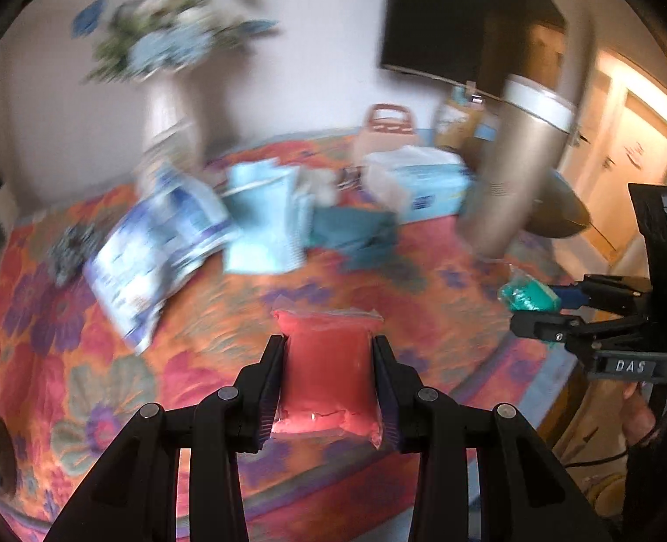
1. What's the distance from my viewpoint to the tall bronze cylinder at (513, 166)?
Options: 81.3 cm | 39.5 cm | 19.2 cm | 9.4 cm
19.2 cm
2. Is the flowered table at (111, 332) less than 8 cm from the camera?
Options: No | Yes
No
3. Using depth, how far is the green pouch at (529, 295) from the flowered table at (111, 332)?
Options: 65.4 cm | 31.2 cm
31.2 cm
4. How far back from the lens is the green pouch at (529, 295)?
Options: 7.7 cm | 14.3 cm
14.3 cm
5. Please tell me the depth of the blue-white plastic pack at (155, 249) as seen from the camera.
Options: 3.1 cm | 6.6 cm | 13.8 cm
13.8 cm
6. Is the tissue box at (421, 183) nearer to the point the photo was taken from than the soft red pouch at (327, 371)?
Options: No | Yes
No
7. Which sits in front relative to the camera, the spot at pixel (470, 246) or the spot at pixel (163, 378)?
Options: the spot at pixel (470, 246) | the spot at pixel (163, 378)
the spot at pixel (163, 378)
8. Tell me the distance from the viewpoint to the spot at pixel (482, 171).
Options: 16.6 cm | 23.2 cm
23.2 cm
